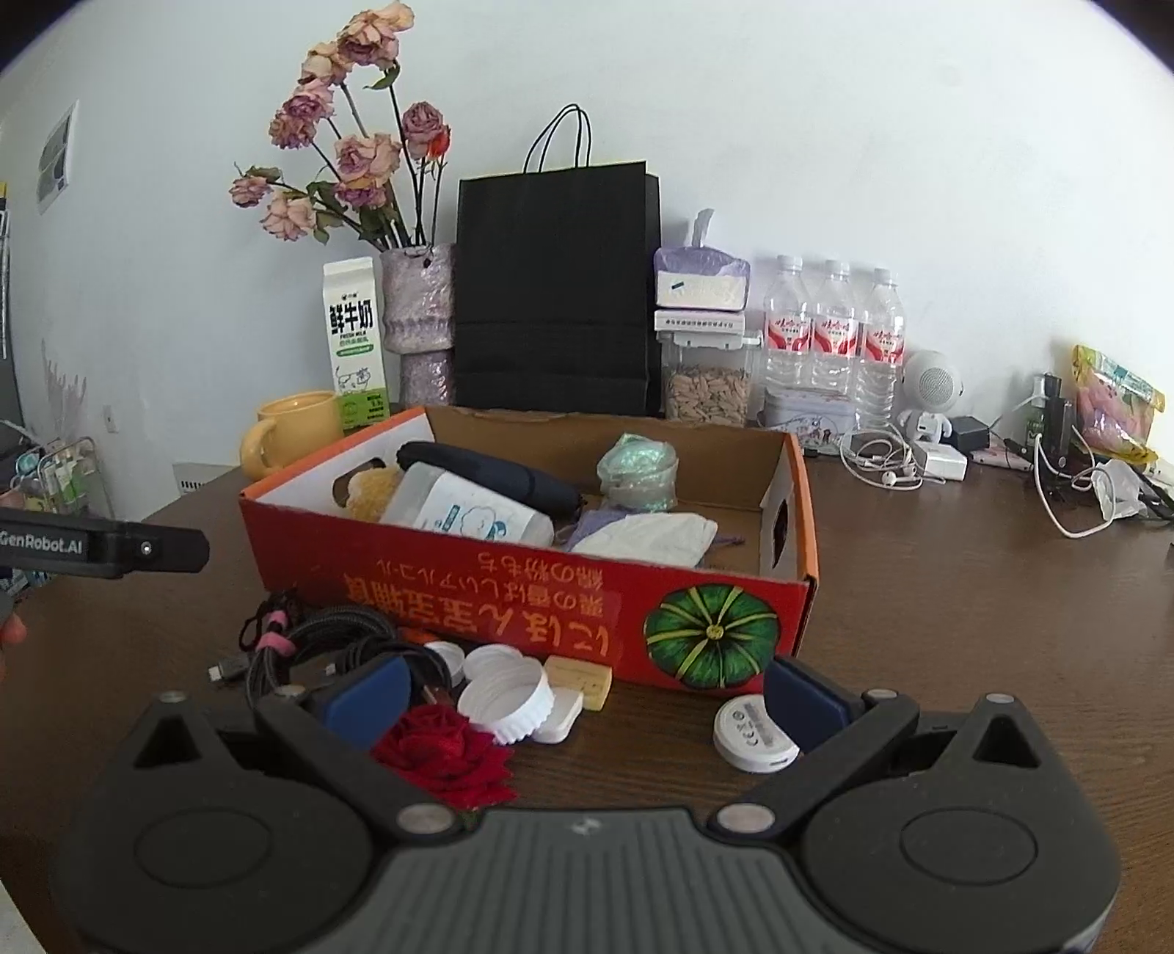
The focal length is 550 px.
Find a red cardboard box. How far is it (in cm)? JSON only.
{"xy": [529, 595], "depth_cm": 24.8}
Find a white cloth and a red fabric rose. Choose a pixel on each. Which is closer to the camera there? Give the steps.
White cloth: at (654, 536), depth ≈ 33.5 cm
Red fabric rose: at (448, 756), depth ≈ 18.4 cm
Compare the depths: 18.4 < 33.5
Closer: red fabric rose
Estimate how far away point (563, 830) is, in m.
0.054
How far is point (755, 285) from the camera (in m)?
0.631
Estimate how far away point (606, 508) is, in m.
0.414
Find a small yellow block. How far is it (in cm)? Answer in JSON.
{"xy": [584, 679], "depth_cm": 24.6}
